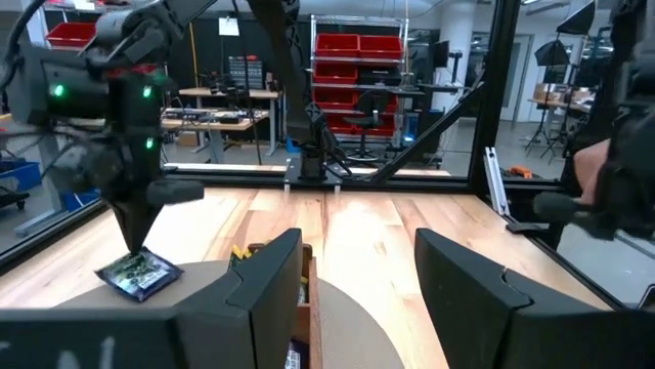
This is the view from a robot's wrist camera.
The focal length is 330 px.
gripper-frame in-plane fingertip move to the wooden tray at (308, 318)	Left: 3 centimetres and down: 15 centimetres.
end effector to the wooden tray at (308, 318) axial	13 centimetres.
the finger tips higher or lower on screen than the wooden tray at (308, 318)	Higher.
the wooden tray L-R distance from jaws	Left: 3 centimetres.
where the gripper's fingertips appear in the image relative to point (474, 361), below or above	Above.
